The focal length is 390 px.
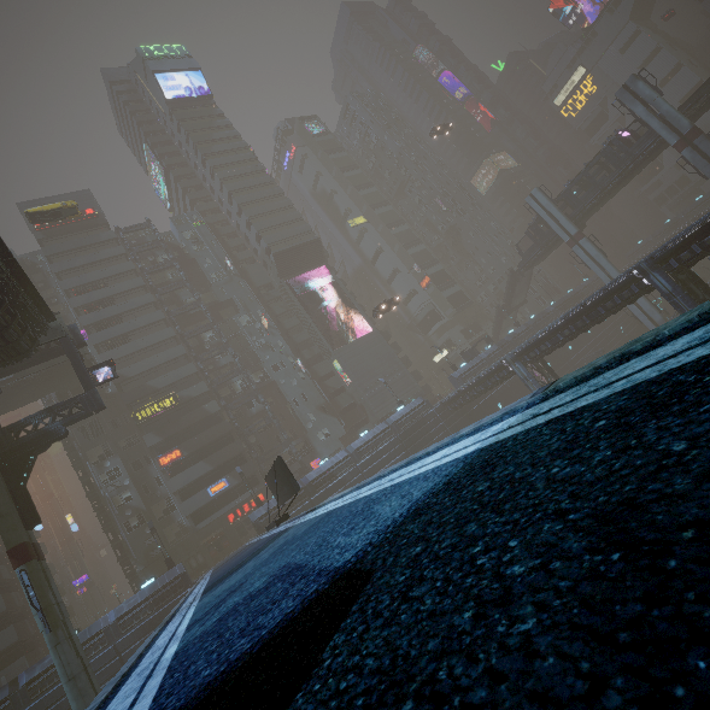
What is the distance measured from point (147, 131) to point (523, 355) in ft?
255

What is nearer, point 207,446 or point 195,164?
point 207,446

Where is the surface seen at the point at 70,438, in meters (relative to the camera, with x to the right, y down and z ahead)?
(-33.35, 9.70, 44.90)

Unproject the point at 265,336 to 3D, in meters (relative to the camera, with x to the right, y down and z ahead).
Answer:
(-13.56, -2.80, 58.33)

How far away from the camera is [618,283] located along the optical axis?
2635 centimetres

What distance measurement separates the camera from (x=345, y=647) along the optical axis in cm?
140

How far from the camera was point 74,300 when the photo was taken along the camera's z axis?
49061mm

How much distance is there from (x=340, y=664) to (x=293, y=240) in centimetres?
6534

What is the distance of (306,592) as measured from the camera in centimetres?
256

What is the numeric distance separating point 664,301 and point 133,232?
92.3 m

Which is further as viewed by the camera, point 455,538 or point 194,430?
point 194,430

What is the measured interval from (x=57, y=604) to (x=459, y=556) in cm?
2835

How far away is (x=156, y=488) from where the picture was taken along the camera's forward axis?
45.3 meters

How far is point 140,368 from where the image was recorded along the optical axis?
4787 centimetres

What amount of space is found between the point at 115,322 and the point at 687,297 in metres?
57.8

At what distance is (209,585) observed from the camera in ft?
38.3

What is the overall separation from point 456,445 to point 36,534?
224 feet

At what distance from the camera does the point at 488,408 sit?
162 ft

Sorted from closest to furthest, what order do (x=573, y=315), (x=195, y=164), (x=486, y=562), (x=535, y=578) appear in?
(x=535, y=578) < (x=486, y=562) < (x=573, y=315) < (x=195, y=164)

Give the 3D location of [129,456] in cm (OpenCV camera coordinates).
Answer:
(-2698, 1206, 4593)

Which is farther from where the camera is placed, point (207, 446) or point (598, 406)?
point (207, 446)

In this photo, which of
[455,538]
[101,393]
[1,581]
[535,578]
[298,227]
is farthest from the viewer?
[298,227]

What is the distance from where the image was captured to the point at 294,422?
57366mm
